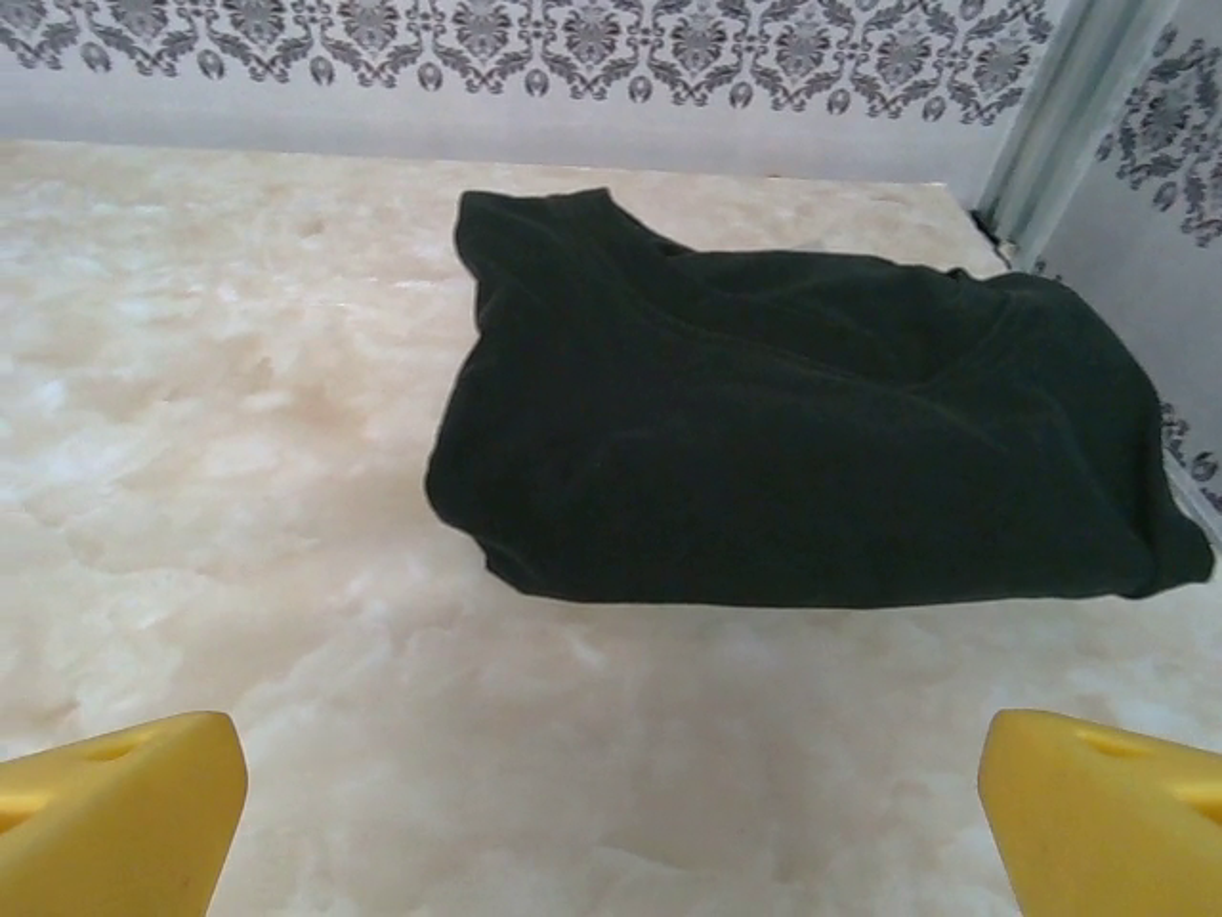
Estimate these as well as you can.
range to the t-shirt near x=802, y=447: 8.9 in
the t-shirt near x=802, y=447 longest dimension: 8.8 in
